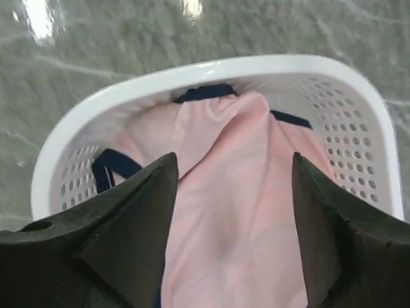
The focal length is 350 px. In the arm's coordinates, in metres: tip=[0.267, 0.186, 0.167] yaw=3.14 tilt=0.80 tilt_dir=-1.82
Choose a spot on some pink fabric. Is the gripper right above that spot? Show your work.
Pink fabric: at (230, 167)
Going straight down, the gripper lands at: (205, 132)
Gap right in the picture ≈ 0.024 m
Gap up in the picture ≈ -0.033 m
Picture right, in the arm's axes = (cos(yaw), sin(yaw)) = (cos(3.14), sin(3.14)) = (-1.000, 0.002)
Picture up, in the arm's axes = (-sin(yaw), cos(yaw)) = (-0.002, -1.000)
Move = gap right × picture right + gap up × picture up = 0.024 × (-1.000, 0.002) + (-0.033) × (-0.002, -1.000) = (-0.024, 0.033) m
Target = tip + move = (0.267, 0.186) + (-0.024, 0.033) = (0.243, 0.219) m
Length of the move = √((-0.024)² + 0.033²) = 0.041 m
Lined up (within 0.02 m)? 0.041 ≥ 0.02, so no
